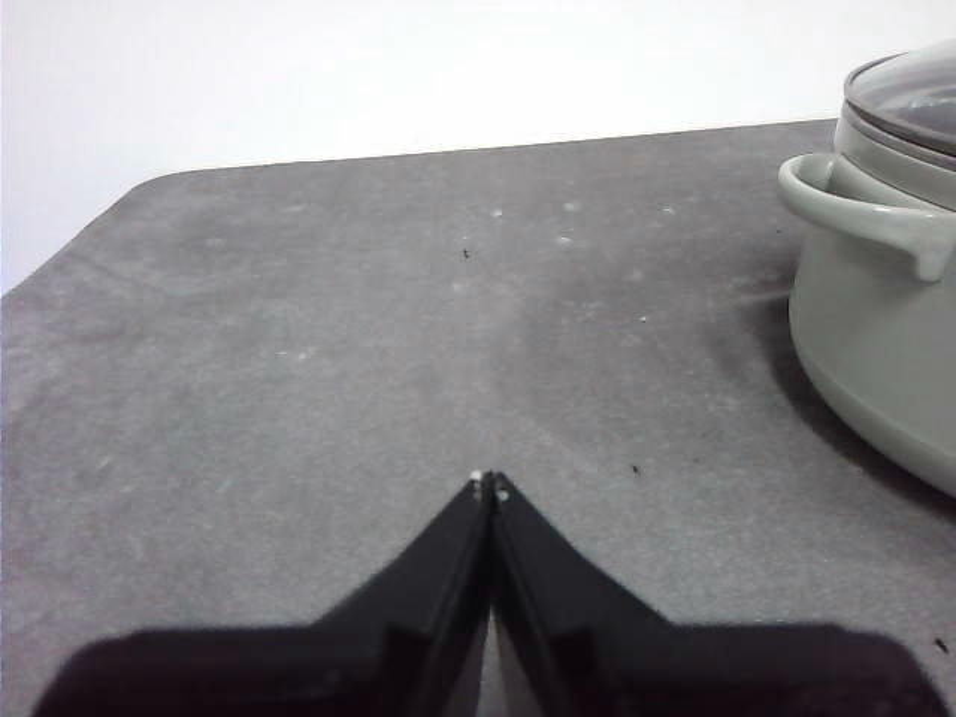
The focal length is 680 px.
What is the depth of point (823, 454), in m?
0.31
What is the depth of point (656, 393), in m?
0.35
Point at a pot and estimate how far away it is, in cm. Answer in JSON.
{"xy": [880, 315], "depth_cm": 25.8}
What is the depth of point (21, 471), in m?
0.33
